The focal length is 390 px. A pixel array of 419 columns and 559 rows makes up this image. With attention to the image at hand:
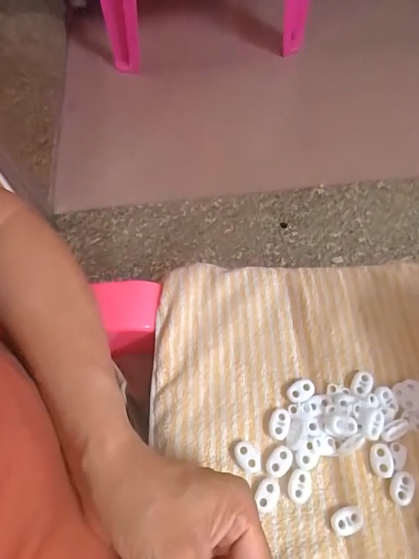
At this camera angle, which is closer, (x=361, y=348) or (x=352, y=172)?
(x=361, y=348)

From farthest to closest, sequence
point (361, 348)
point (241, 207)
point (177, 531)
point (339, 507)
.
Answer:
point (241, 207)
point (361, 348)
point (339, 507)
point (177, 531)

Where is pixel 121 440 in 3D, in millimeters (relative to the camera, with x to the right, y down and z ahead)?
(-54, 98, 239)

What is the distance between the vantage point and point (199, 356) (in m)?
0.324

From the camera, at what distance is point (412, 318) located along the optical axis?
331mm

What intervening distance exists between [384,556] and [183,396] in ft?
0.569

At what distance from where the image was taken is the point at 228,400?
0.311 m

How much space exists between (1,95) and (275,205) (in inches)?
33.55

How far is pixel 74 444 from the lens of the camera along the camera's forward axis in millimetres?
248

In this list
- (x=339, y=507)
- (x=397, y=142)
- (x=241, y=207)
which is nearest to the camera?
(x=339, y=507)

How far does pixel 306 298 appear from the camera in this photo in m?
0.346

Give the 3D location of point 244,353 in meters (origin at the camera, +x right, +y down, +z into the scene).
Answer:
(0.030, 0.062, 0.327)

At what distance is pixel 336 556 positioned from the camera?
26.4cm

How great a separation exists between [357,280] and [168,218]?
2.299 ft

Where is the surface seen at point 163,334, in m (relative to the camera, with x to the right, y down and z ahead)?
(-0.038, 0.046, 0.330)

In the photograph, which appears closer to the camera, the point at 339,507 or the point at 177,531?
the point at 177,531

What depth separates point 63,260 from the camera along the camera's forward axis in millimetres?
310

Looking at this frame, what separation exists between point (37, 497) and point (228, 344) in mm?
170

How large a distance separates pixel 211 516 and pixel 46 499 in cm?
9.8

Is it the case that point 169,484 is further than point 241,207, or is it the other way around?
point 241,207

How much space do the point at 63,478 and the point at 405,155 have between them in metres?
1.506

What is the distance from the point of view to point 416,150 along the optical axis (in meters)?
1.359

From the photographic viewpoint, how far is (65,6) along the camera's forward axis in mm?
1028
